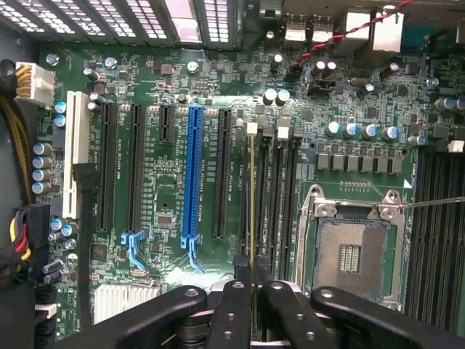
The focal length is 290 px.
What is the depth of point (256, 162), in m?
0.203
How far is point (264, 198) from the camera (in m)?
0.204
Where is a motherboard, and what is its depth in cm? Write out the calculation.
Pixel: (225, 155)
Opposite edges: (35, 190), (414, 197)
Span in pixels = √((414 − 35)² + (197 − 190)²) = 379 px
Real span ≈ 26.9 cm
Depth = focal length × real span ÷ span in pixels = 290 × 26.9 ÷ 379 = 20.6 cm
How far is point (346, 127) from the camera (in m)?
0.196
